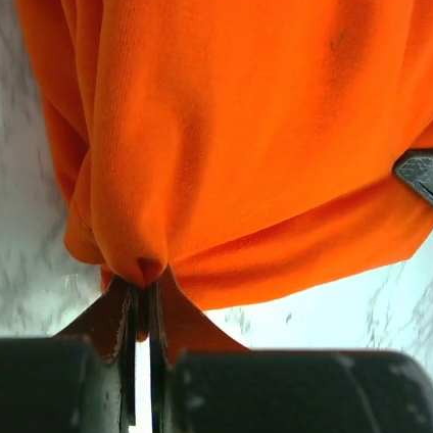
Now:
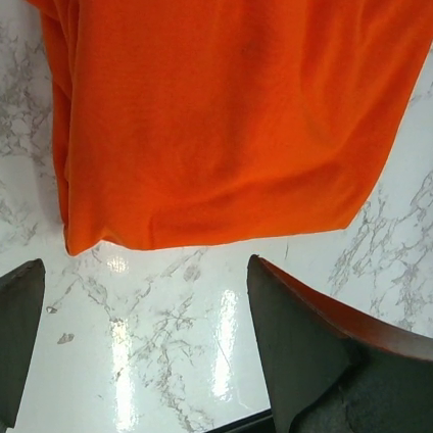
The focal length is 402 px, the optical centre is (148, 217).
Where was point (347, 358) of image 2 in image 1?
on the gripper
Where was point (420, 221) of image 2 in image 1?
[418, 324]
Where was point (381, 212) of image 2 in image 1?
[387, 327]
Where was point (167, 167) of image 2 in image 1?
hidden
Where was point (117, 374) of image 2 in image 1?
out of view
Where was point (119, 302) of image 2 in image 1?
out of view
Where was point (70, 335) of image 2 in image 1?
out of view
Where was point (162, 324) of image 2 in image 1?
out of view
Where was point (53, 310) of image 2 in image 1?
out of view
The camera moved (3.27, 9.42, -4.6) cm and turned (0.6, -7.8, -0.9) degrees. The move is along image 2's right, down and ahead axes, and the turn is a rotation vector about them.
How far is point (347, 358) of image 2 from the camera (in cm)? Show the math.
Same point in image 1: it moves with the camera, so can't triangulate
Estimated depth ≈ 7.3 cm
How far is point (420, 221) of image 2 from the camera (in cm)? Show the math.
Same point in image 1: (418, 324)
Lens distortion: small
Corrected for the turn = (418, 324) rotated by (-0.6, 7.8, 0.9) degrees = (505, 346)
Shift in y = 346 − 221 = 125 px
Pixels from centre = 346 − 217 = 129 px
Depth = (focal length × move down − pixels from centre × move ahead) ÷ shift = (402 × 9.42 − 129 × (-4.6)) ÷ 125 = (3786.84 − (-593.4)) ÷ 125 = 4380.24 ÷ 125 = 35.0 cm
